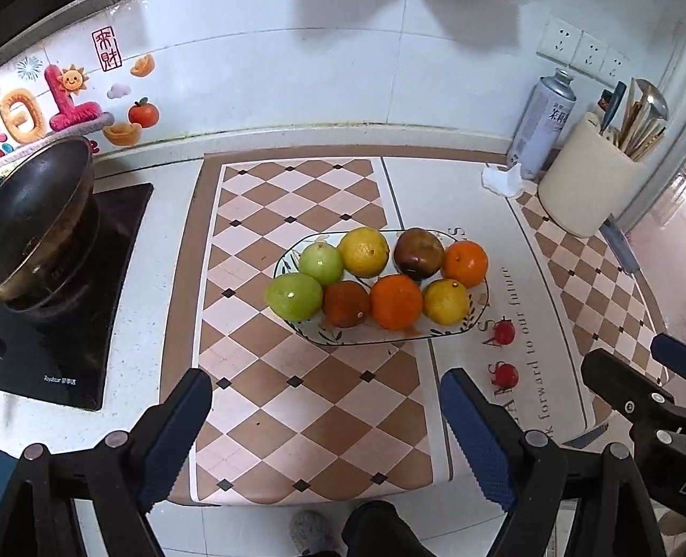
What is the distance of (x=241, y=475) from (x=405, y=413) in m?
0.197

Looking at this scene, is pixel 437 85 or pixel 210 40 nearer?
pixel 210 40

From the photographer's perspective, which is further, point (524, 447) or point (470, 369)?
point (470, 369)

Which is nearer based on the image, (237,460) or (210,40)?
(237,460)

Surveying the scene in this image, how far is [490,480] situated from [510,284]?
0.437 meters

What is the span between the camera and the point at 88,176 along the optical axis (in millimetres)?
325

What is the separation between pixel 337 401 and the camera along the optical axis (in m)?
0.349

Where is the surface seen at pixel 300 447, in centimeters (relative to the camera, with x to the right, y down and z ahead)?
(-4.4, 18.4, 31.9)

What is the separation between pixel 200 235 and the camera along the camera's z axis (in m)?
0.455

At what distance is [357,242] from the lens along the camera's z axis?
1.260 feet

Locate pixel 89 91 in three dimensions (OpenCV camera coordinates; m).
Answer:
(-0.440, -0.334, 0.370)

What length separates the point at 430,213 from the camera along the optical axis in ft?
1.669

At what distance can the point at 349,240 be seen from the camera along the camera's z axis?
391 mm

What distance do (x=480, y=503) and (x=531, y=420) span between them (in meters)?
0.883

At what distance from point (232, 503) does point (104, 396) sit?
214mm

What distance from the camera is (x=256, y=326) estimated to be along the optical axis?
1.277 feet

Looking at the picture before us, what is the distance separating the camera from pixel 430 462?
0.316 m

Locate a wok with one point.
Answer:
(22,227)

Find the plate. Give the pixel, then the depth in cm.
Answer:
(478, 309), 39.3 cm
